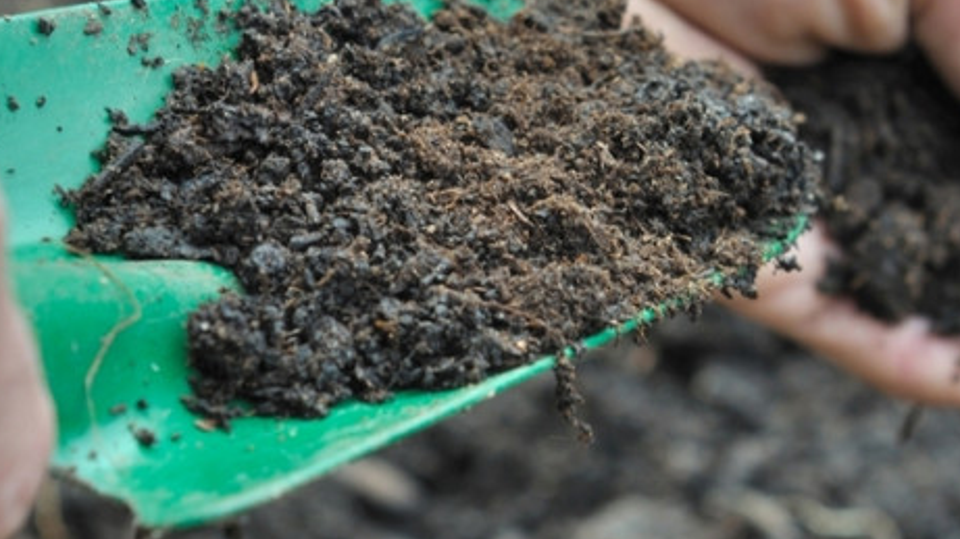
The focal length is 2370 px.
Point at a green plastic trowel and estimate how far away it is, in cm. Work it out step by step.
Pixel: (148, 300)
Endpoints: (55, 13), (248, 506)
Apparent size = √((248 - 55)² + (506 - 13)²) = 529 px
True size ≈ 8.5 cm
Depth = focal length × true size / apparent size = 2370 × 8.5 / 529 = 38.1 cm
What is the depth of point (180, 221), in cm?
39.5
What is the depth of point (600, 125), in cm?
41.8
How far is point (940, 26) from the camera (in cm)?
50.8
